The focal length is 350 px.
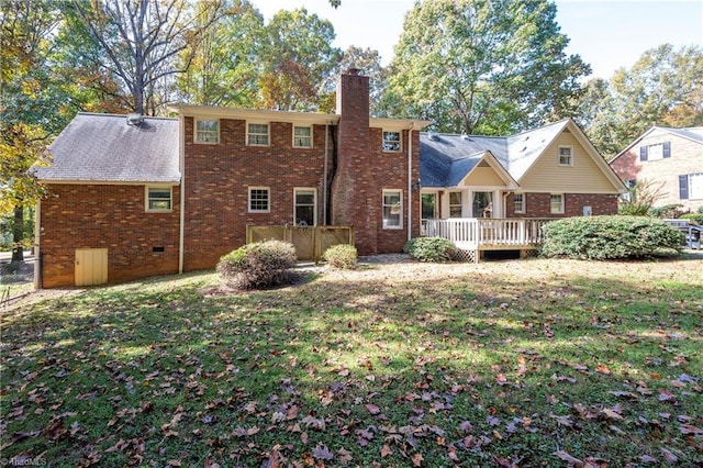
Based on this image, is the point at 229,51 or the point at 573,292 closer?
the point at 573,292

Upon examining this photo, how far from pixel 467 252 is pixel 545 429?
34.7ft

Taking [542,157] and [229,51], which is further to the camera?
[229,51]

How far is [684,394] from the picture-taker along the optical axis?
3.59 meters

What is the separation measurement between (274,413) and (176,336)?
10.5 feet

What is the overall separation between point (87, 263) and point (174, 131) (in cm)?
685

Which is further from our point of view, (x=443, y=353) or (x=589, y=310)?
(x=589, y=310)

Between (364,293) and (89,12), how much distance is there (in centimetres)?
2302

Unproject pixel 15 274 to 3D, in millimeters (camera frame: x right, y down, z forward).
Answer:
(-16628, 1987, 17234)

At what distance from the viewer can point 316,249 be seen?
12570mm

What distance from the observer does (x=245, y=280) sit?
9.11 metres

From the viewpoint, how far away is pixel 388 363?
4520mm

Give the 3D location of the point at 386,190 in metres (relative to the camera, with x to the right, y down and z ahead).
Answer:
(1.56, -1.95, 15.67)

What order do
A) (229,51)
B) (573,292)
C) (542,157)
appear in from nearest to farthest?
(573,292), (542,157), (229,51)

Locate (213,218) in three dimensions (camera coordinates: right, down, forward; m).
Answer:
(-5.48, -0.63, 13.84)

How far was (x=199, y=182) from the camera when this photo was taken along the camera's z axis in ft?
45.0

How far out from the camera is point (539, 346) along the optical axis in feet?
15.8

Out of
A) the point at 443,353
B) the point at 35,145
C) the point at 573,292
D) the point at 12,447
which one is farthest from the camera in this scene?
the point at 35,145

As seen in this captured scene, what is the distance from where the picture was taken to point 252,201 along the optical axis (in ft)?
47.0

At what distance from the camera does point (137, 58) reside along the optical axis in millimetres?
20297

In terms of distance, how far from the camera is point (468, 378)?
4.05 m

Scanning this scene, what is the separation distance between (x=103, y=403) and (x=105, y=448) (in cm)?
87

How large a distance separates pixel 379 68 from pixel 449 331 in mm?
32969
